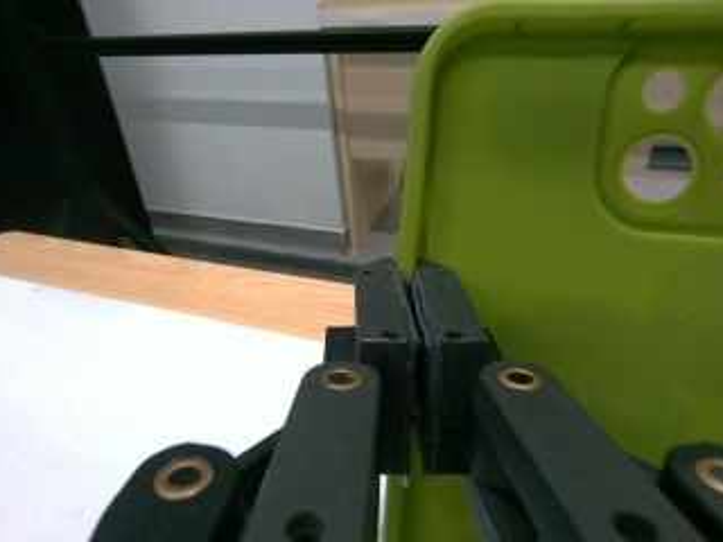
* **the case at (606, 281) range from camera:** 0.118 m
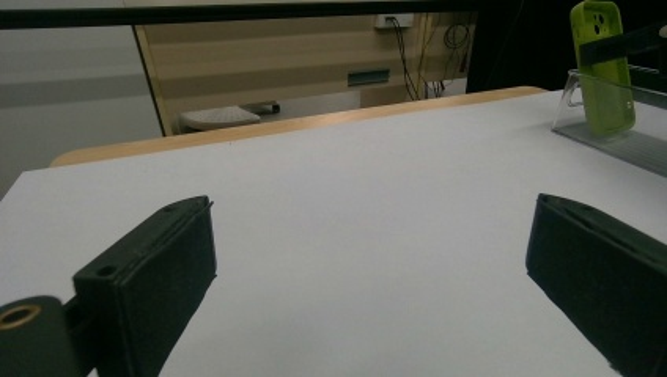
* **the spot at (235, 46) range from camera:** 1.294 m
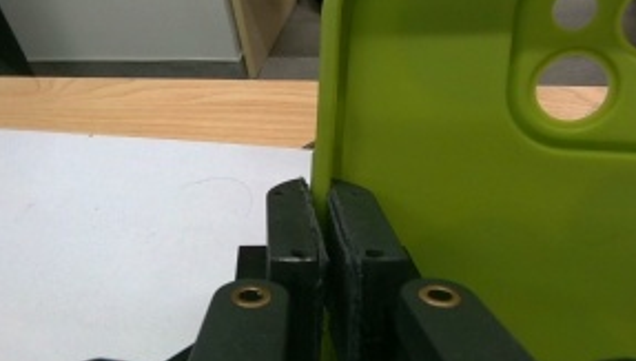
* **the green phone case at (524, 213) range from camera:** 0.113 m
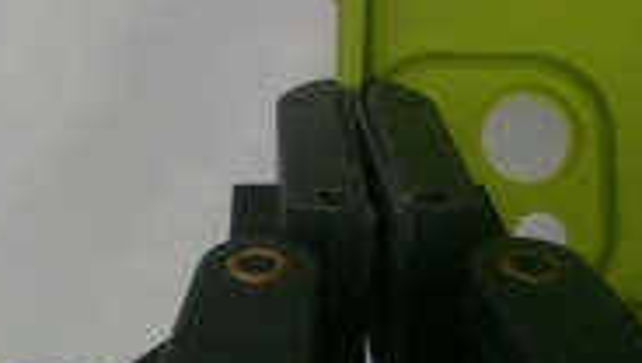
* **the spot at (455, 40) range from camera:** 0.107 m
